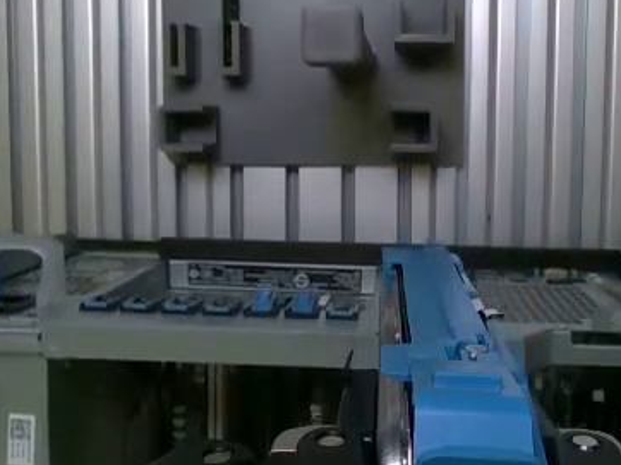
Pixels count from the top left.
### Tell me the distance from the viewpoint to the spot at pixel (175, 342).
roughly 12.6 inches

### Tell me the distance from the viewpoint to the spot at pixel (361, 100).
roughly 17.9 inches

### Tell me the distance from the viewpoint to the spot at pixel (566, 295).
roughly 14.7 inches

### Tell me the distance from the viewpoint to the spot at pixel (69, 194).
roughly 19.3 inches

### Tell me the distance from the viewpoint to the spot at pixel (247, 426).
roughly 19.1 inches

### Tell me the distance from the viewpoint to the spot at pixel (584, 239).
roughly 17.8 inches

